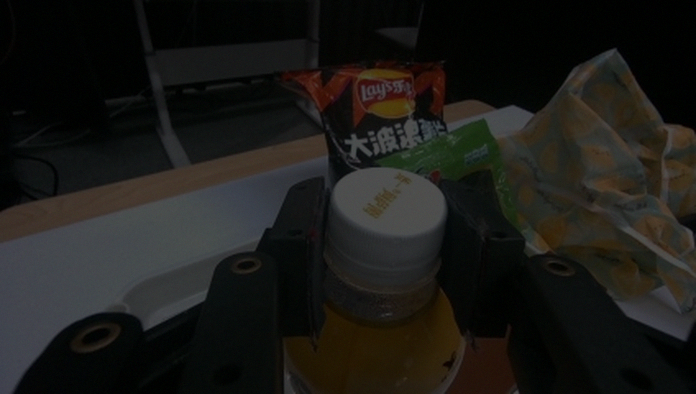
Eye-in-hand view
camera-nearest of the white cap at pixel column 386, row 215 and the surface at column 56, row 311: The white cap at pixel column 386, row 215
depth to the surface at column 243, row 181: 424mm
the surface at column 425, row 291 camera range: 95mm
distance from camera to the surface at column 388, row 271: 87mm
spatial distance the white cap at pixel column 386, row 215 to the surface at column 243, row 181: 362mm
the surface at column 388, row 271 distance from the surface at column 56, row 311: 304mm
